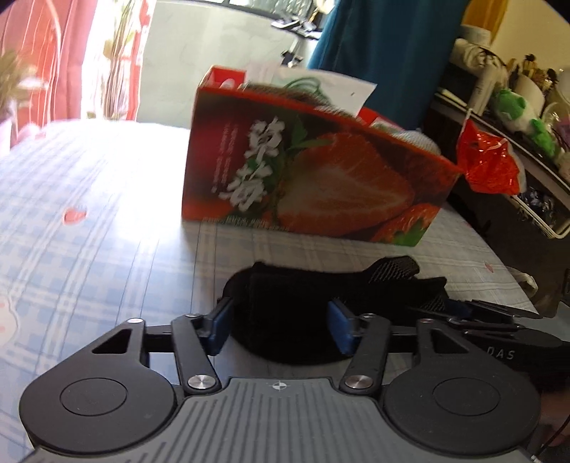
which nearer the point at (x=435, y=412) vs the point at (x=157, y=47) - the point at (x=435, y=412)
camera depth of the point at (x=319, y=204) - 26.4 cm
nearer to lens (the point at (x=419, y=285) / the point at (x=132, y=313)) - the point at (x=132, y=313)
